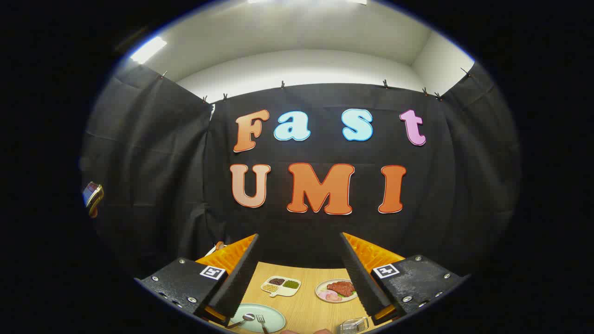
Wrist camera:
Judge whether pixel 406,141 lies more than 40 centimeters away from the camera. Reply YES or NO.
YES
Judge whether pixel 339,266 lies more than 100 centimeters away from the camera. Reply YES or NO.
NO
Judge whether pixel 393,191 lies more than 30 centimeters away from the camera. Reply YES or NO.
YES
